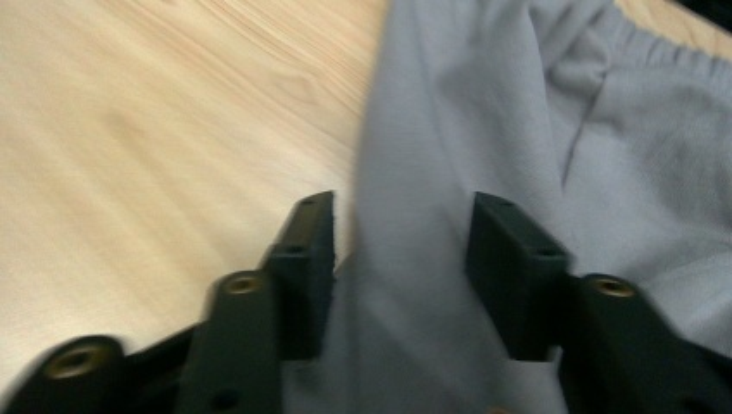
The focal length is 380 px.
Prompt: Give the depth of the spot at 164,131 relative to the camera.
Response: Approx. 14.0 centimeters.

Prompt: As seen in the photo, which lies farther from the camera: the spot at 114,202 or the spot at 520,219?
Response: The spot at 114,202.

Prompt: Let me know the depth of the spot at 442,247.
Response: Approx. 12.1 centimeters.

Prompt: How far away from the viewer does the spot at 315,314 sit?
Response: Approx. 7.7 centimeters.

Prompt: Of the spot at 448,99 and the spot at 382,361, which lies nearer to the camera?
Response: The spot at 382,361.

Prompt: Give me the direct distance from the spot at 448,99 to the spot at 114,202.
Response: Approx. 13.7 centimeters.

